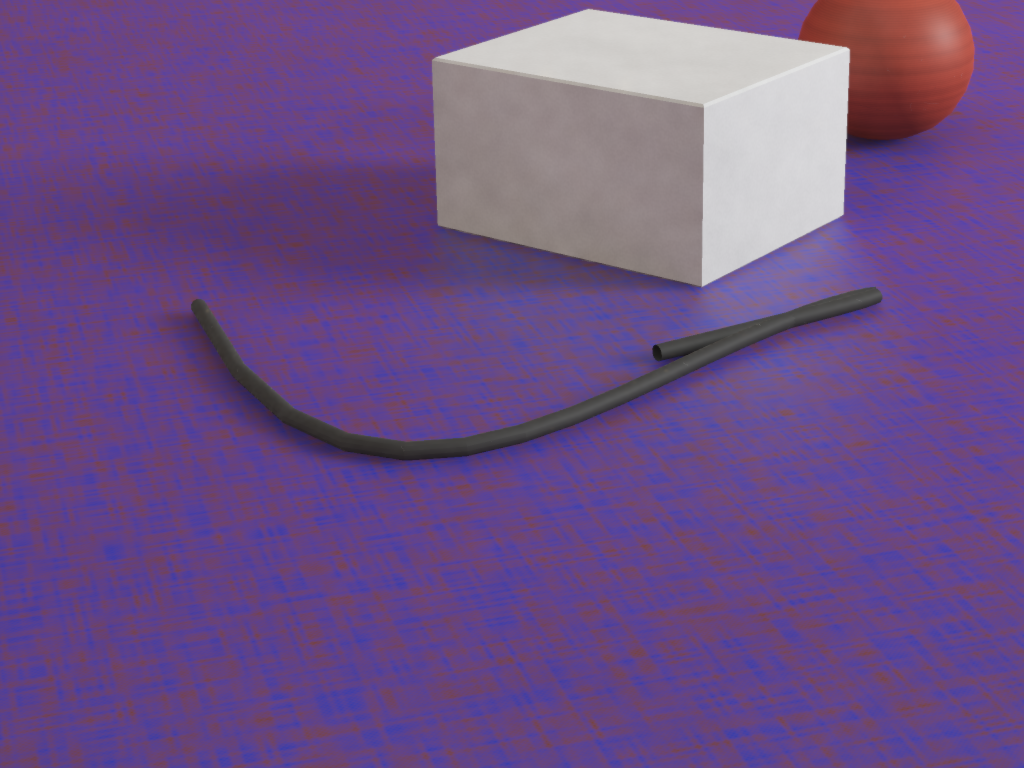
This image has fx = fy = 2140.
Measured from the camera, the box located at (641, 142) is 615 mm away.
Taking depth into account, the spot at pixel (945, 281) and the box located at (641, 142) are 97 mm apart.
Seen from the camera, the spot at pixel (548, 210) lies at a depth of 645 mm.
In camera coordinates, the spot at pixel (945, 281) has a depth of 620 mm.
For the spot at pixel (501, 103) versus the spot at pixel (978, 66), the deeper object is the spot at pixel (978, 66).
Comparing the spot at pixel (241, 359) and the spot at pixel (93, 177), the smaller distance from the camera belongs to the spot at pixel (241, 359).
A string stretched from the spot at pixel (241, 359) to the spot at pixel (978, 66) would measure 400 mm.
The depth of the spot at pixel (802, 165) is 649 mm.
